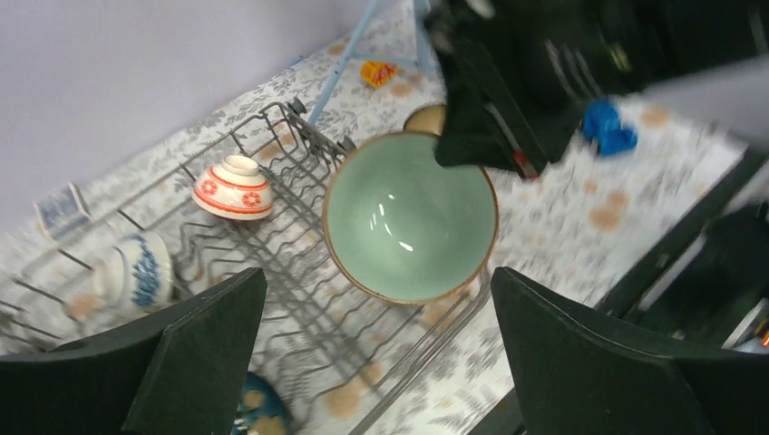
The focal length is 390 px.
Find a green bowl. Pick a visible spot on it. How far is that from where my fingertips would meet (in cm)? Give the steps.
Where the fingertips would meet: pixel (380, 271), depth ~ 14.9 cm
Green bowl: pixel (409, 208), depth ~ 30.2 cm
Forward = object depth - fingertip depth = 30.2 - 14.9 = 15.3 cm
Right of the fingertips ~ 2.0 cm
Down from the fingertips ~ -2.9 cm
Total distance = sqrt(forward**2 + right**2 + down**2) = sqrt(15.3**2 + 2.0**2 + (-2.9)**2) = 15.7 cm
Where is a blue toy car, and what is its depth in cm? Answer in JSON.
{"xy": [612, 138], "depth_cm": 56.0}
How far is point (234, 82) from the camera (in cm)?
75.6
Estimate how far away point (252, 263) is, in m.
0.56
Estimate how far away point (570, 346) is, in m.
0.09
